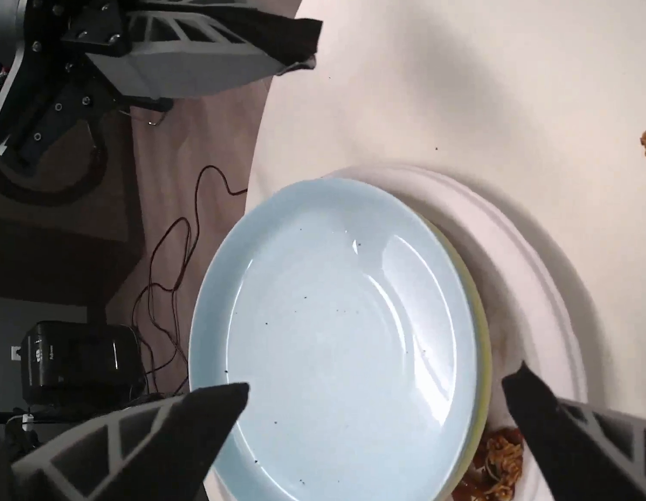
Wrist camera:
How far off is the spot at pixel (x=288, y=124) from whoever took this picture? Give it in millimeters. 329mm
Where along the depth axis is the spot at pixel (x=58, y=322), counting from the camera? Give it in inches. 73.5in
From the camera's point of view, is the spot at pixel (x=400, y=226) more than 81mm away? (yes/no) Yes
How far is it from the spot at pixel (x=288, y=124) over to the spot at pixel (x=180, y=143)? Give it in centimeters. 202.0cm
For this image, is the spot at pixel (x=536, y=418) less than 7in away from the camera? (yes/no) Yes
